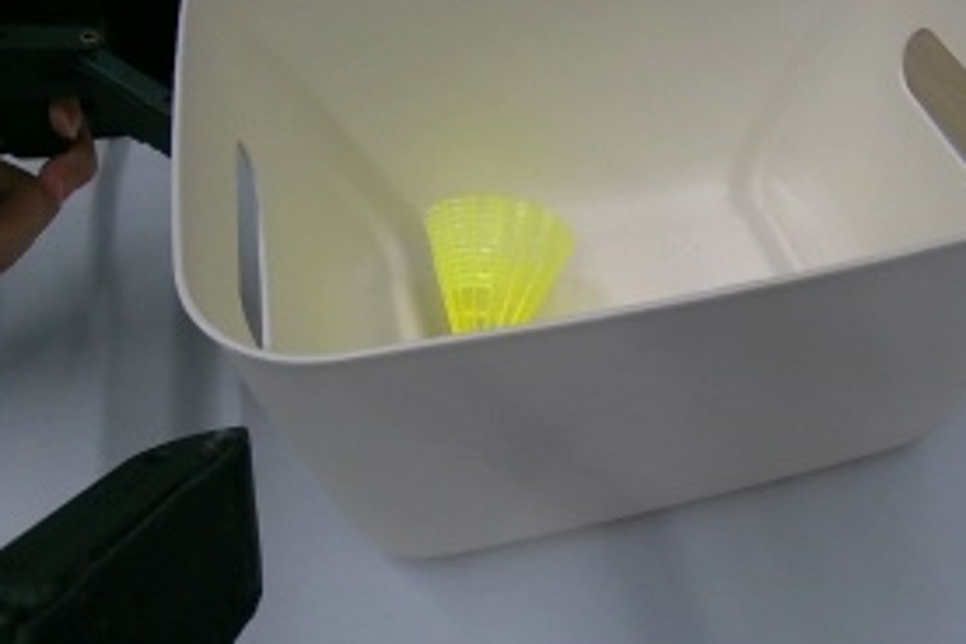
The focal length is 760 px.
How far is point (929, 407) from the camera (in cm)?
27.2
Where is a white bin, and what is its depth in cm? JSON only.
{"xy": [838, 159], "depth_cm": 34.9}
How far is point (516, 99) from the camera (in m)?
0.331
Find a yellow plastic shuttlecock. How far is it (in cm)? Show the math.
Pixel: (498, 239)
Endpoints: (434, 269), (572, 246)
Size in pixels = √((572 − 434)² + (269 − 246)²) = 140 px
Actual size ≈ 5.8 cm
Distance = focal length × actual size ÷ size in pixels = 760 × 5.8 ÷ 140 = 31.5 cm
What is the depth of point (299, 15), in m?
0.277
